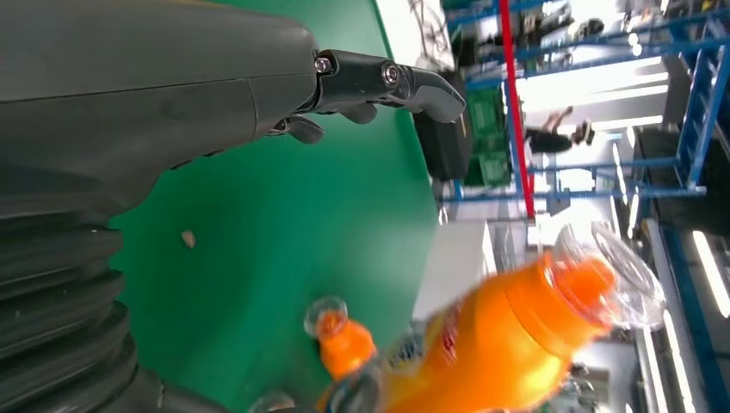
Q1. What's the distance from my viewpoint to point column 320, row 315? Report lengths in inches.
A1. 19.2 in

